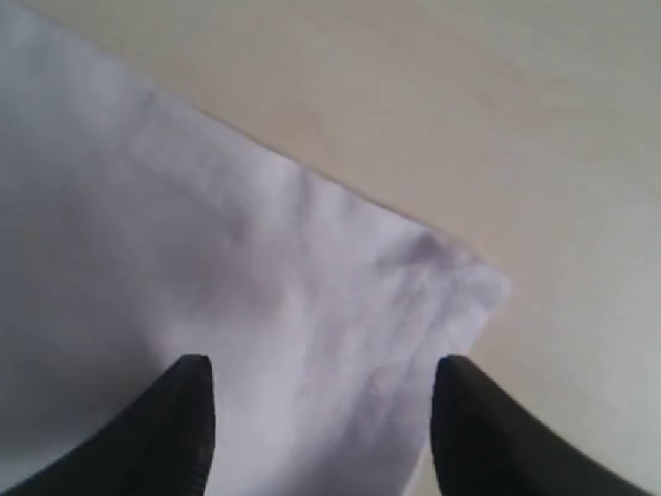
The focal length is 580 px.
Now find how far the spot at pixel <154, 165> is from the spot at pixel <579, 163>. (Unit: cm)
About 11.2 cm.

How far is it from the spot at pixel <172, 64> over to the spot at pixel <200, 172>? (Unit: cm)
About 2.8 cm.

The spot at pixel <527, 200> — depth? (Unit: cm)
About 16.0 cm.

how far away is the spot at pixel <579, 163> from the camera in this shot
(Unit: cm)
About 15.9 cm.

